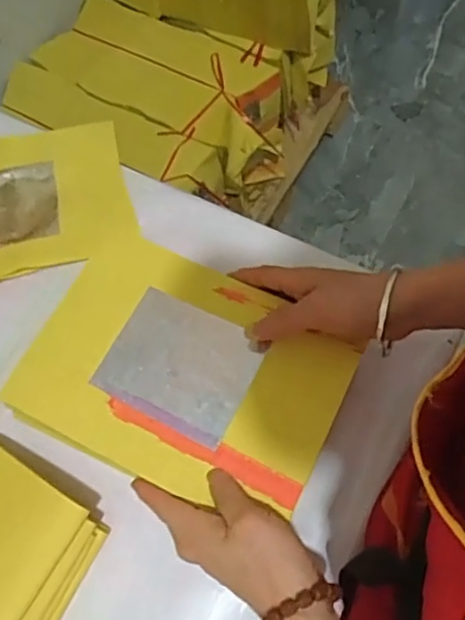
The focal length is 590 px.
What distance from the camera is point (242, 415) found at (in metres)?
0.419

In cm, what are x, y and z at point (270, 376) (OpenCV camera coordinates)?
(2.8, 4.7, 42.6)

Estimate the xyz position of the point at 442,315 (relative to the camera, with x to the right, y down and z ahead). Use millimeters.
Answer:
(138, 3, 391)

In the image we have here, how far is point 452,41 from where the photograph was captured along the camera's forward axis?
175.2 cm

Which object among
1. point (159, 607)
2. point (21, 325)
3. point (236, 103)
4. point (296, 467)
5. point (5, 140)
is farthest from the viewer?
point (236, 103)

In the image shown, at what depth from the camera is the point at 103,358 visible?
45.2 centimetres

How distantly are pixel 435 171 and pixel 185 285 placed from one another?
1.331 meters

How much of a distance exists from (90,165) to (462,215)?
122.1 cm

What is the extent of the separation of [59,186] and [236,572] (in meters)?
0.381

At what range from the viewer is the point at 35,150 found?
1.905 ft

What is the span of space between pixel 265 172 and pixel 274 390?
3.625 ft

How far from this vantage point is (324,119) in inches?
61.14

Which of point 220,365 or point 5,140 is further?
point 5,140

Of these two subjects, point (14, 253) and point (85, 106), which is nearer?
point (14, 253)

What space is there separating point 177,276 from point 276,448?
15.8cm

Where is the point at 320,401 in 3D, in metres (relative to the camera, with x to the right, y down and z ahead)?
(0.062, 0.064, 0.417)

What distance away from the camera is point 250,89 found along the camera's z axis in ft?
3.864

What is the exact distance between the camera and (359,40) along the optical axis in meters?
1.815

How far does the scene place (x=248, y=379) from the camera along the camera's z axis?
42.7 cm

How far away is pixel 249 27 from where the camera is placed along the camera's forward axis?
120.8cm

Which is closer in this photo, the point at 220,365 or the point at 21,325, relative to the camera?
the point at 220,365

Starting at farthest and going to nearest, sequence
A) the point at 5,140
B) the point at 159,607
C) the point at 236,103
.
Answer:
the point at 236,103 → the point at 5,140 → the point at 159,607

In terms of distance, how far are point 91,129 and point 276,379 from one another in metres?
0.324
